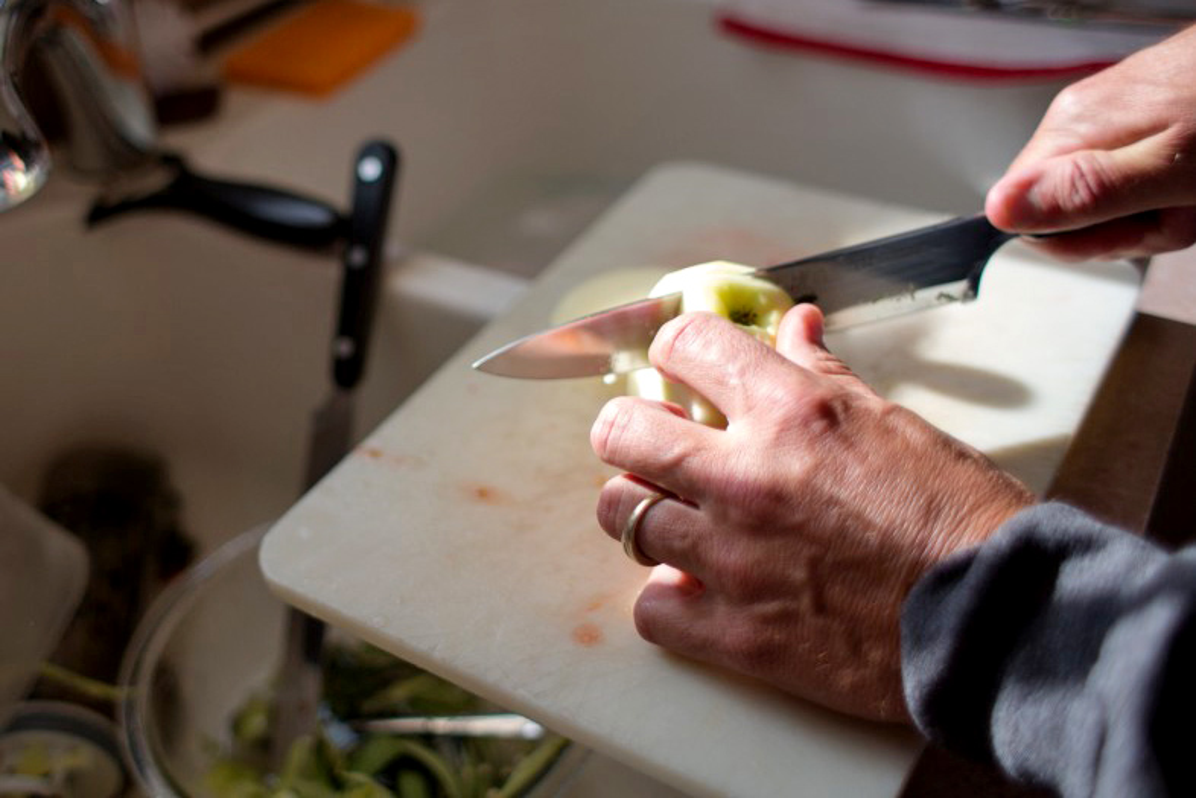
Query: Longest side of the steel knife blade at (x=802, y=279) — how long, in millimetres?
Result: 194 millimetres.
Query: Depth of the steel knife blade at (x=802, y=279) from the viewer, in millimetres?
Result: 571 millimetres.
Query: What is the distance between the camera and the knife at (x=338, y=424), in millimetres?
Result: 686 millimetres.
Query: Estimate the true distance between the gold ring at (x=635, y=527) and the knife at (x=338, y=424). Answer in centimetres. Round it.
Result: 21 centimetres.
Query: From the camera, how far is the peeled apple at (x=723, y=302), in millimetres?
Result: 557 millimetres.
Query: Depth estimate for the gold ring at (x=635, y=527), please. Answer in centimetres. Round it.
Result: 51 centimetres.
